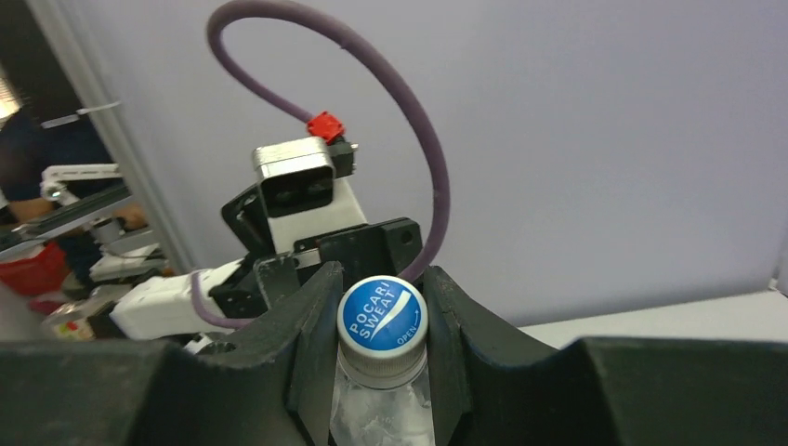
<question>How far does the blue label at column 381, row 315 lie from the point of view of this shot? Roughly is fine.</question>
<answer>Roughly 12 cm from the viewpoint.</answer>
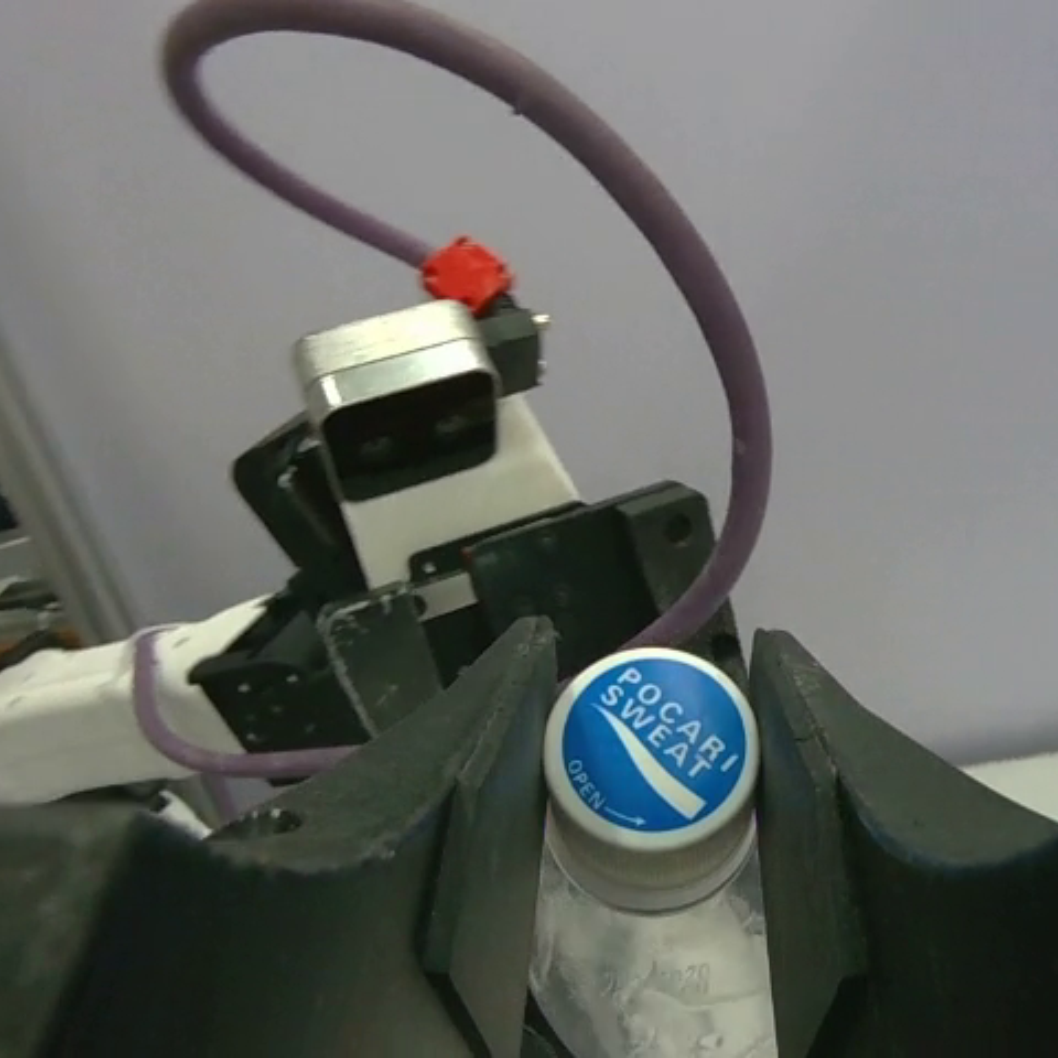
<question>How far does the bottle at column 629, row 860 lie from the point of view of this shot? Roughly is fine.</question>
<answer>Roughly 12 cm from the viewpoint.</answer>
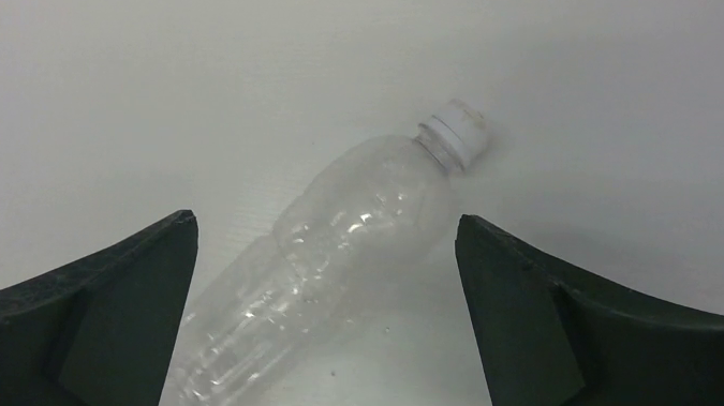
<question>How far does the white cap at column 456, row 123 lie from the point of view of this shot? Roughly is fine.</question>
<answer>Roughly 25 cm from the viewpoint.</answer>
